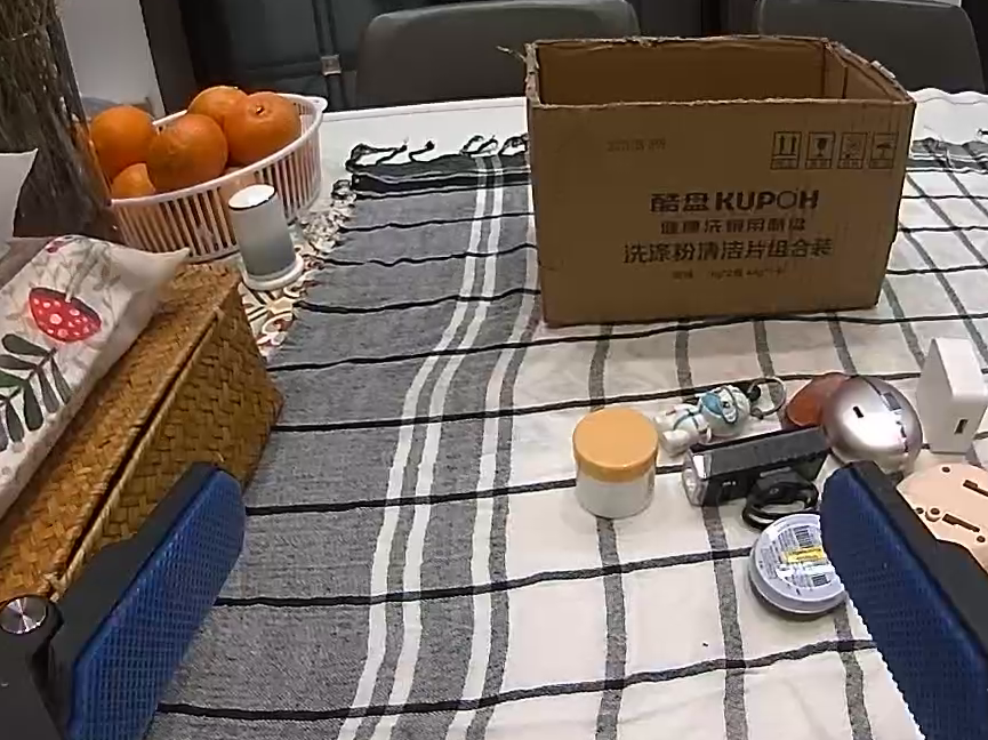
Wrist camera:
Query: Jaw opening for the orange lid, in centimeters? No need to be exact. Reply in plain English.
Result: About 4 centimetres.
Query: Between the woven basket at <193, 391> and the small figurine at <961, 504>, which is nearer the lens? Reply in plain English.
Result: The small figurine, I think.
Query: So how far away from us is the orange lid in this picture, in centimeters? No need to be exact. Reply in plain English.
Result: It's about 31 centimetres away.
